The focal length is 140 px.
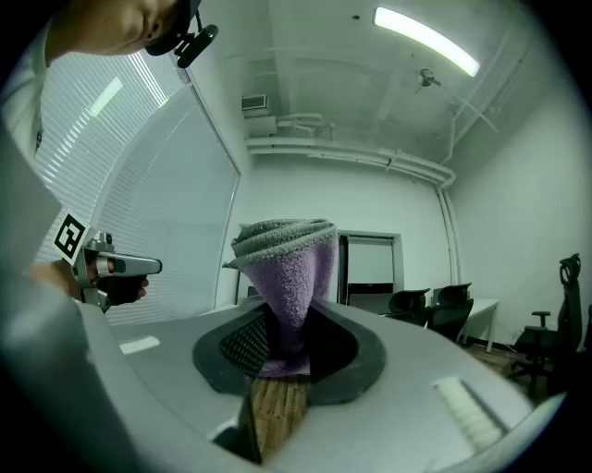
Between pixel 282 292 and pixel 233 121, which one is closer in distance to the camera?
pixel 282 292

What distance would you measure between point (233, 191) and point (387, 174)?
2.427m

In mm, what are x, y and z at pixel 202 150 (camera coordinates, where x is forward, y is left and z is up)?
(1014, 819, 748)

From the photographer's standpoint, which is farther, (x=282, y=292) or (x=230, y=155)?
(x=230, y=155)

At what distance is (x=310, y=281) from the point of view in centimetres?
9.4

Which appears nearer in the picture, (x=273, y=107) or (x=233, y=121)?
(x=233, y=121)

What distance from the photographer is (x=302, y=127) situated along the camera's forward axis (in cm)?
161.5

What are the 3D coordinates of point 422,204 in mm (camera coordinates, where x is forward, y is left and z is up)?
(1832, -2158, 482)

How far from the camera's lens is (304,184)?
6.533 ft

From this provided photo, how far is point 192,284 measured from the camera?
41.26 inches

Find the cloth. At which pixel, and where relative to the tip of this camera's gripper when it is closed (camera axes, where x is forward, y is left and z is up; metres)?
(287, 269), offset (-0.022, -0.003, 0.031)

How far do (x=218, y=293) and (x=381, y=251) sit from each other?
87.31 inches

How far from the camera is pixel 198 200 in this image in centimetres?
108.3

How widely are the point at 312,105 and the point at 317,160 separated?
3.076 feet

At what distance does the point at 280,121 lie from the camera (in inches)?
64.74

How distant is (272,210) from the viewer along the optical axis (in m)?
1.887

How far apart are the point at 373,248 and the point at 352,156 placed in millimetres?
1365

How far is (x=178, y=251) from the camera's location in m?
0.908
